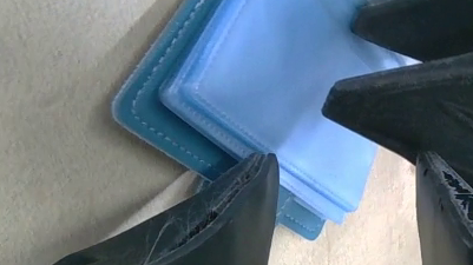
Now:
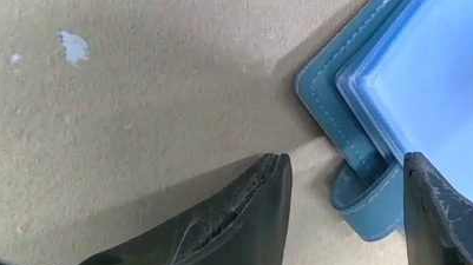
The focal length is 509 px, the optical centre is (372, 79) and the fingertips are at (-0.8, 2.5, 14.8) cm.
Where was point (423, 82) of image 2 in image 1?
[265, 76]
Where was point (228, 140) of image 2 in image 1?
[39, 191]
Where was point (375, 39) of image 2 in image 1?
[196, 40]
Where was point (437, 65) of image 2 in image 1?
[277, 55]
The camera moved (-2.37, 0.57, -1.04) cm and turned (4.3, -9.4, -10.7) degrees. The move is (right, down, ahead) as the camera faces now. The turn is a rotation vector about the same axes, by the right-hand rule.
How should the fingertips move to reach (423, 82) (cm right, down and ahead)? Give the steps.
Same point in image 1: (265, 76)
Lens distortion: small
With the camera's turn undone = (265, 76) rotated by (-4.3, 9.4, 10.7) degrees = (348, 102)
Shift in x = 348 − 423 = -75 px
Pixels from centre = 348 − 372 = -24 px
Depth = (focal length × move right − pixels from centre × move ahead) / shift = (509 × (-2.37) − (-24) × (-1.04)) / (-75) = (-1206.33 − 24.96) / (-75) = -1231.29 / (-75) = 16.4 cm
Right of the camera = (x − centre x) × depth / focal length = (423 − 372) × 16.4 / 509 = 1.6 cm
Down from the camera = (y − centre y) × depth / focal length = (82 − 79) × 16.4 / 509 = 0.1 cm
From the fingertips = (right, down, depth) − fingertips = (1.6, 0.1, 16.4) − (-0.8, 2.5, 14.8) = (2.4, -2.4, 1.6) cm
Would the fingertips close on that exact spot? no
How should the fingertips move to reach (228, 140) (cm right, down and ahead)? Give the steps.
Same point in image 1: (39, 191)
Lens distortion: small
With the camera's turn undone = (39, 191) rotated by (-4.3, 9.4, 10.7) degrees = (127, 168)
Shift in x = 127 − 228 = -101 px
Pixels from centre = 127 − 372 = -245 px
Depth = (focal length × move right − pixels from centre × move ahead) / shift = (509 × (-2.37) − (-245) × (-1.04)) / (-101) = (-1206.33 − 254.8) / (-101) = -1461.13 / (-101) = 14.5 cm
Right of the camera = (x − centre x) × depth / focal length = (228 − 372) × 14.5 / 509 = -4.1 cm
Down from the camera = (y − centre y) × depth / focal length = (140 − 79) × 14.5 / 509 = 1.7 cm
From the fingertips = (right, down, depth) − fingertips = (-4.1, 1.7, 14.5) − (-0.8, 2.5, 14.8) = (-3.3, -0.8, -0.3) cm
Would the fingertips close on that exact spot? maybe
